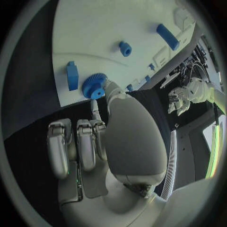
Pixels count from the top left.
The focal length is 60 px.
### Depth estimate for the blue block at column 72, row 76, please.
6.0 cm.

